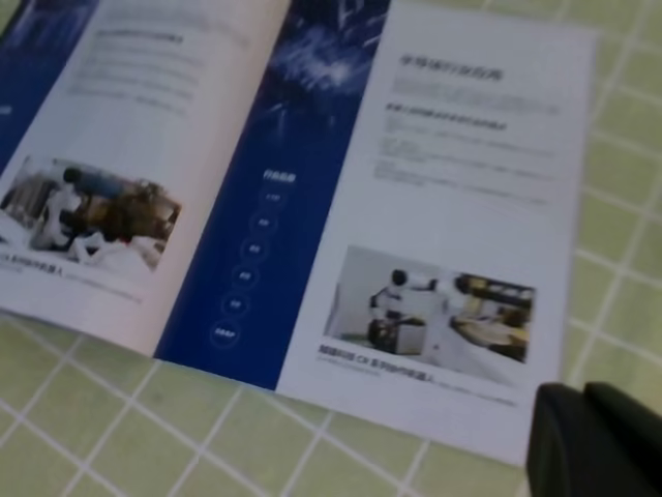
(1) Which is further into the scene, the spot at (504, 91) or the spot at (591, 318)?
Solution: The spot at (504, 91).
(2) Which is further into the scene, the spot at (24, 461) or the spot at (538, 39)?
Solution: The spot at (538, 39).
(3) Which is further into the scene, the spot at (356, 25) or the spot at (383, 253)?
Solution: The spot at (356, 25).
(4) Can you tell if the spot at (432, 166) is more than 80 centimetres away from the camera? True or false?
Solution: False.
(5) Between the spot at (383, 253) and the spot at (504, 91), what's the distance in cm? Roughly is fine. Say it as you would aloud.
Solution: Thirteen centimetres.
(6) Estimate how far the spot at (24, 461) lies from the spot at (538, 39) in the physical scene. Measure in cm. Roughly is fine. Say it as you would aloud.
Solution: Thirty-eight centimetres.
